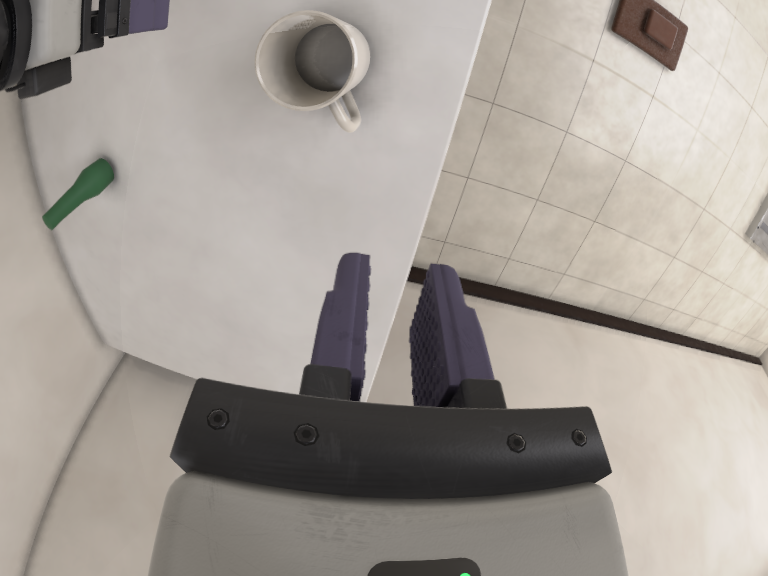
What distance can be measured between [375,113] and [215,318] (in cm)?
47.7

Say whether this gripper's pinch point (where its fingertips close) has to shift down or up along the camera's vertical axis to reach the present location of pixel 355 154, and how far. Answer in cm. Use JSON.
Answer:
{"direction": "up", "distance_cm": 16.0}

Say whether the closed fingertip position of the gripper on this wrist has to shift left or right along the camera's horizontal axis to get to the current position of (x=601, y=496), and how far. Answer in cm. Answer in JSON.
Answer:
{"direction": "right", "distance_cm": 4.4}

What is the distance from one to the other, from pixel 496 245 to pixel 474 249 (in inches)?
3.82

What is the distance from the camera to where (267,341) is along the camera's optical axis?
2.021ft

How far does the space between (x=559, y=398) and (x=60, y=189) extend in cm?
157.9

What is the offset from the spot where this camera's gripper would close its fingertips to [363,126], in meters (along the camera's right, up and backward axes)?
(-0.026, 0.186, -0.218)

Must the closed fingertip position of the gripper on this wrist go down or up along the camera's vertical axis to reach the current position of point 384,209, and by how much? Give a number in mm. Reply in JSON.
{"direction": "up", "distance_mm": 103}

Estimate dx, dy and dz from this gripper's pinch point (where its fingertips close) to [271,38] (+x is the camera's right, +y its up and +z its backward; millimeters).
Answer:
(-100, 218, -91)

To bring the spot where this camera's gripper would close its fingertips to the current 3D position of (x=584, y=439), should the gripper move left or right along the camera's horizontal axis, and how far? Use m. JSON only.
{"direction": "right", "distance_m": 0.044}

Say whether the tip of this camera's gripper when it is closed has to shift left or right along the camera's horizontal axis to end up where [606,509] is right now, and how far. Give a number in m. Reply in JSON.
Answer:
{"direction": "right", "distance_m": 0.044}

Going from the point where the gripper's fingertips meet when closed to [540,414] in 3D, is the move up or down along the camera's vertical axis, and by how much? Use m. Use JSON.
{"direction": "down", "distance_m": 0.026}

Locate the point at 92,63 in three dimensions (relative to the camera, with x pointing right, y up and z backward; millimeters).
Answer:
(-426, 328, -277)

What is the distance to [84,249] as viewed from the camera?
1.678 feet

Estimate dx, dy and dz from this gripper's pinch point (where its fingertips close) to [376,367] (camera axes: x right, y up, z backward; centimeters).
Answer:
(-1.7, -14.9, -50.0)

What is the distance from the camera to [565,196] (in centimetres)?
117.7

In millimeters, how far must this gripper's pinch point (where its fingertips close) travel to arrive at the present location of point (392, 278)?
356

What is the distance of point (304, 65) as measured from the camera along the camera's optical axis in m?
0.300

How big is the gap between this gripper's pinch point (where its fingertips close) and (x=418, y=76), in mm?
289

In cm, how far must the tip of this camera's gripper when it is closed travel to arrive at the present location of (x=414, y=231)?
31.3
